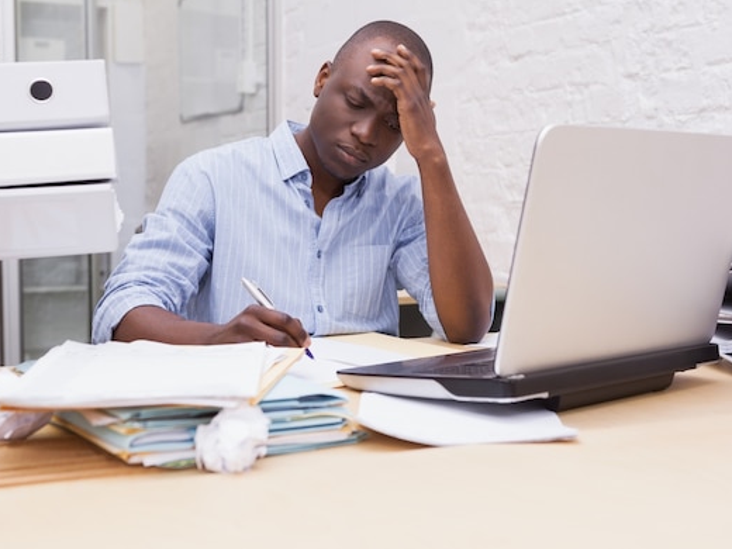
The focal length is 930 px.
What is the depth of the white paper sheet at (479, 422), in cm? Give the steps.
Edge pixels: (355, 415), (576, 433)
Real span ≈ 19.7 cm
Apparent span = √((576 - 355)² + (433 - 415)²) = 222 px
Depth = focal length · real span / apparent span = 930 · 19.7 / 222 = 82.5 cm
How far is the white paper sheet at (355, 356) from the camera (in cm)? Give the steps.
Edge pixels: (290, 372), (406, 357)
Real span ≈ 14.3 cm
Apparent span = √((406 - 290)² + (372 - 357)²) = 117 px
Depth = focal length · real span / apparent span = 930 · 14.3 / 117 = 113.7 cm
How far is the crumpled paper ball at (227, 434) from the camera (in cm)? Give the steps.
Edge pixels: (194, 438), (268, 438)
Real span ≈ 5.5 cm
Apparent span = 268 - 194 = 74 px
Depth = focal length · real span / apparent span = 930 · 5.5 / 74 = 69.1 cm
